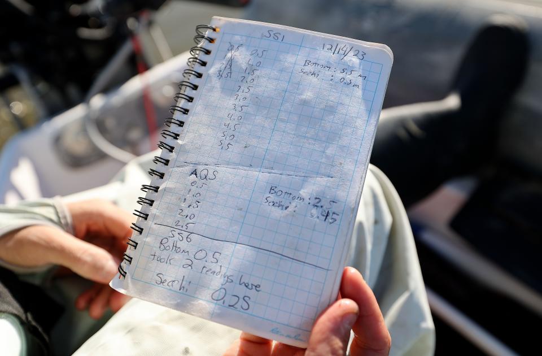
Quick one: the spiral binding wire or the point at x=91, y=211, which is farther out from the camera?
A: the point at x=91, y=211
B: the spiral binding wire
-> A: the point at x=91, y=211
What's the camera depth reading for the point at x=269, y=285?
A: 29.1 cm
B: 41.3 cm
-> A: 29.1 cm
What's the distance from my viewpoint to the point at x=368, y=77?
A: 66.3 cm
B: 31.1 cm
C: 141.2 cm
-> B: 31.1 cm
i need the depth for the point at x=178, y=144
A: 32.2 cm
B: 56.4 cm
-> A: 32.2 cm
